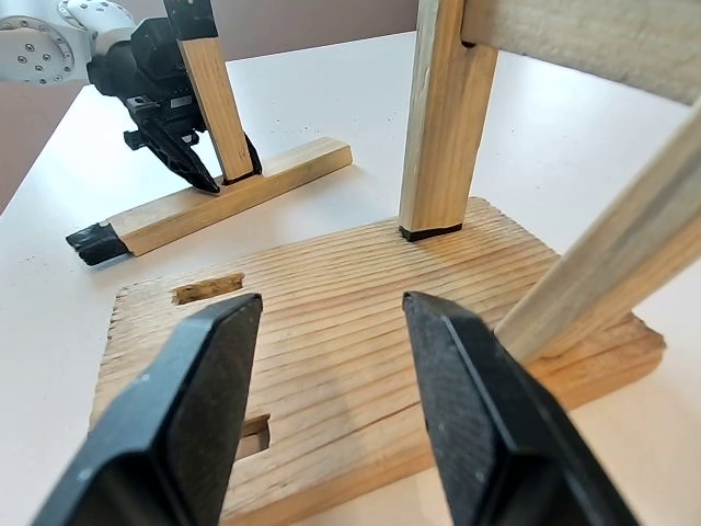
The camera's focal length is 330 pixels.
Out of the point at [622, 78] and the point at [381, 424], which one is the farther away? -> point at [381, 424]
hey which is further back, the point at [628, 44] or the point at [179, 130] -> point at [179, 130]
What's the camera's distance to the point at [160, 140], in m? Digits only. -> 0.259
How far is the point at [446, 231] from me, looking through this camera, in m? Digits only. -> 0.193
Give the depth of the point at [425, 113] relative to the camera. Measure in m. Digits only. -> 0.156
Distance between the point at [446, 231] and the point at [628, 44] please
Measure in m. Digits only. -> 0.116
